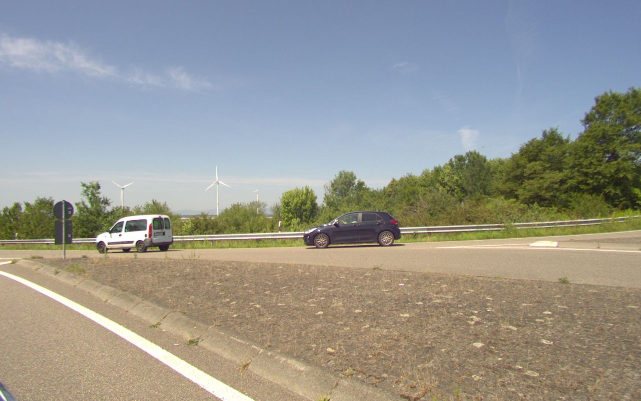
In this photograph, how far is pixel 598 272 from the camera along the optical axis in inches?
296

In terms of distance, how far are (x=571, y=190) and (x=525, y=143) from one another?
18.3 feet

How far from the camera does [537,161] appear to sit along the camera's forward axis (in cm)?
3274

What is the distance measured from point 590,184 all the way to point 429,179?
46.0 m

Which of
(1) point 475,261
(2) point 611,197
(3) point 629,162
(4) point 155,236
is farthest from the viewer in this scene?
(2) point 611,197

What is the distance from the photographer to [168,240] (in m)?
17.7

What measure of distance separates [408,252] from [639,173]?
94.3 feet

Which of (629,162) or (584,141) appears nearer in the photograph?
(629,162)

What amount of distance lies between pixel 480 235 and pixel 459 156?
6248 centimetres

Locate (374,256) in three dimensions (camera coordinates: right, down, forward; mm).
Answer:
(1527, 1556, 11068)

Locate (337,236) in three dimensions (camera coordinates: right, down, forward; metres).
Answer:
(0.67, 1.41, 15.49)

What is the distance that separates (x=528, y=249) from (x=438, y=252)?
2.49 m

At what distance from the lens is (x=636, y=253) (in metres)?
9.89

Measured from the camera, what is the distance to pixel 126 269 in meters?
9.03

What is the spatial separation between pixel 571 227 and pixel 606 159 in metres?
12.8

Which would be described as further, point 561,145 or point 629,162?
point 561,145

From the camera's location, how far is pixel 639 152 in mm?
29963

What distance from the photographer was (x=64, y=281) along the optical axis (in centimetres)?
838

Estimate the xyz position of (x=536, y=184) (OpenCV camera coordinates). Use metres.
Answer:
(17.48, -1.28, 31.92)

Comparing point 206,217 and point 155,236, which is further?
point 206,217

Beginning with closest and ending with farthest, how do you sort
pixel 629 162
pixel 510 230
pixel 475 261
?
pixel 475 261
pixel 510 230
pixel 629 162

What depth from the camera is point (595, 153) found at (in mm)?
29607

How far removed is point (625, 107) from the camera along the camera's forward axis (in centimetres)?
2861
